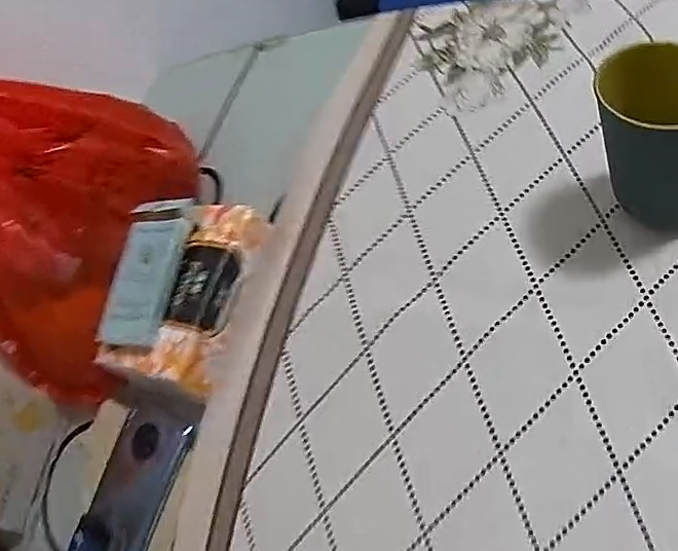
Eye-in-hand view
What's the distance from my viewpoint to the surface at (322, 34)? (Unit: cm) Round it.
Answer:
roughly 62 cm
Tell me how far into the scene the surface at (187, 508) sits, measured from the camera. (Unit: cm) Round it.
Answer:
roughly 40 cm
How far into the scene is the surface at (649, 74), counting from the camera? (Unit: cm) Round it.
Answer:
roughly 31 cm
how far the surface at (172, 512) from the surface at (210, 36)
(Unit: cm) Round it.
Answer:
roughly 63 cm
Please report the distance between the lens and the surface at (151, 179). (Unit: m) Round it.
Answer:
roughly 0.50 m
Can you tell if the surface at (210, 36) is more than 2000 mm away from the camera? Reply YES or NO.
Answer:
NO
